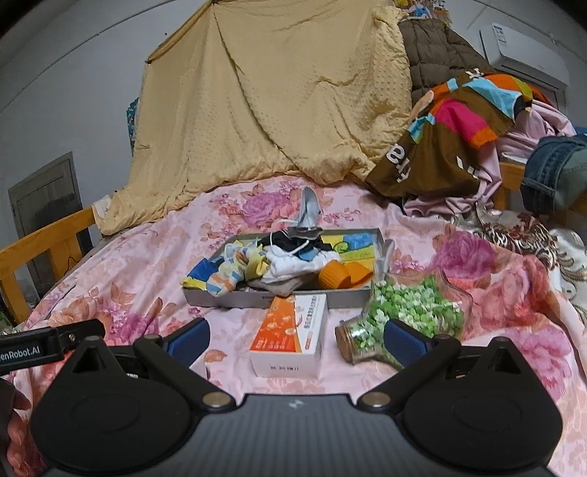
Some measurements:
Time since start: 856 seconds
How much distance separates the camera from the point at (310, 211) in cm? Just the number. 42.4
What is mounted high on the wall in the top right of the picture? A white air conditioner.
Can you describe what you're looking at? Your black gripper faces a bed with a pink floral cover, holding a grey tray of cloth items, an orange and white box and a clear container of green and white stuff, with draped fabrics behind.
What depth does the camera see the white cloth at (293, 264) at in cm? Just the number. 39.2
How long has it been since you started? It has been 856 seconds since I started.
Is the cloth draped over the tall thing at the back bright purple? No, it's pale yellow.
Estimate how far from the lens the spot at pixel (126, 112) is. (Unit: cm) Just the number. 108.1
